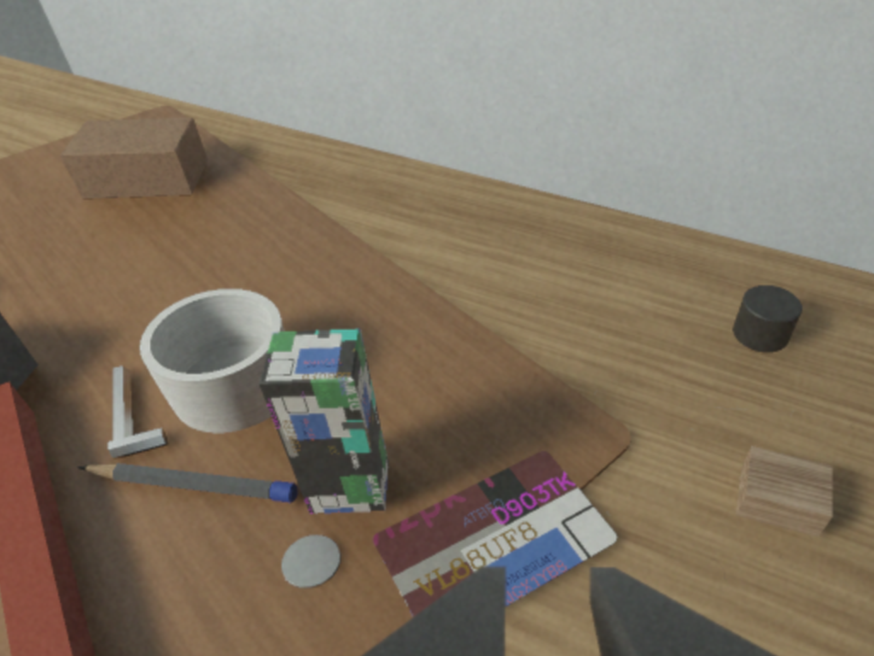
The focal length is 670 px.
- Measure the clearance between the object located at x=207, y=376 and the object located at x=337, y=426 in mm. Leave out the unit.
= 38
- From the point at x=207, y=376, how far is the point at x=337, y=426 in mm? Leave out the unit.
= 82
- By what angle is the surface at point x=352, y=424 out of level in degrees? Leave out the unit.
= 90
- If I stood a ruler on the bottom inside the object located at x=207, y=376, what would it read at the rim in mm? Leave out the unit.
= 32
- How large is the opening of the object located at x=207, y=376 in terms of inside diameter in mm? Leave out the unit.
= 53
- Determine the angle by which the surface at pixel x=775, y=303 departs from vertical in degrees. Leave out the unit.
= 90
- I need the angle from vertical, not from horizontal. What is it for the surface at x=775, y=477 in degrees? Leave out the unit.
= 90
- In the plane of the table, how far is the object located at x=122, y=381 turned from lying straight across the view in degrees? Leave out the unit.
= 72
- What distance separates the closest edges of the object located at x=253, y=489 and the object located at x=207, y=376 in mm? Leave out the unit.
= 25
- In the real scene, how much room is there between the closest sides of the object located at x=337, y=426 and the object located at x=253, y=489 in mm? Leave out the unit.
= 6
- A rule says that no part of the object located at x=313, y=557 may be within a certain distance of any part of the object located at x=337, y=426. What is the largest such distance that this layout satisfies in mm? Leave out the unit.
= 11
